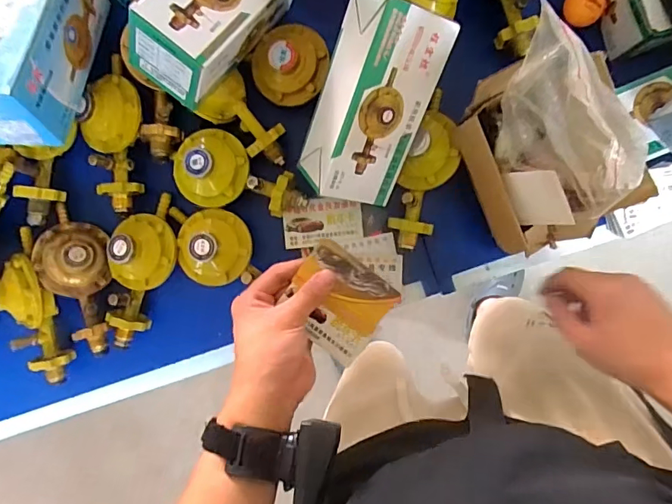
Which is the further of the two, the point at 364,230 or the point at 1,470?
the point at 1,470

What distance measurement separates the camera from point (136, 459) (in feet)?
4.771

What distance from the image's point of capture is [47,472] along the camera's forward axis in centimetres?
141.7

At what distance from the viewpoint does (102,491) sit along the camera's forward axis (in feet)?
4.728

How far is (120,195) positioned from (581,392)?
21.02 inches

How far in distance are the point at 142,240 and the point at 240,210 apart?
0.359 feet

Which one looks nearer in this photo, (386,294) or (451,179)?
(386,294)

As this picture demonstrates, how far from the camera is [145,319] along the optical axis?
1.775ft

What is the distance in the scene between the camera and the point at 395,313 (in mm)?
1234

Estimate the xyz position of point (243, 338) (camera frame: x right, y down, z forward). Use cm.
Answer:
(-7.8, 7.3, 40.1)

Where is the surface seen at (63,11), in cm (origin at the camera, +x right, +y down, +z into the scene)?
(-25.6, -22.6, 44.5)

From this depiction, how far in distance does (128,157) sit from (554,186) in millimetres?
439

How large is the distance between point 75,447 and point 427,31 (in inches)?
60.40

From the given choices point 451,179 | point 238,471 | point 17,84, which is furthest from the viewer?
point 451,179

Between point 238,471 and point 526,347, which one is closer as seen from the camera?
point 238,471

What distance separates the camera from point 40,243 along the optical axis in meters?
0.514

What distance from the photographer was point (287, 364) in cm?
38.7

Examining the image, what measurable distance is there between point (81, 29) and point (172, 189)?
178mm

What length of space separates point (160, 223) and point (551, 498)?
17.27 inches

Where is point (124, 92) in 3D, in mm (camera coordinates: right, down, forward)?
(-226, -171, 506)

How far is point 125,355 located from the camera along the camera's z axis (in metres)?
0.545

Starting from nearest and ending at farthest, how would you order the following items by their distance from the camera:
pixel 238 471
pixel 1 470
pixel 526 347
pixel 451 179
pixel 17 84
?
pixel 238 471, pixel 17 84, pixel 451 179, pixel 526 347, pixel 1 470

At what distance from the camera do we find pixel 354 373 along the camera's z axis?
788 millimetres
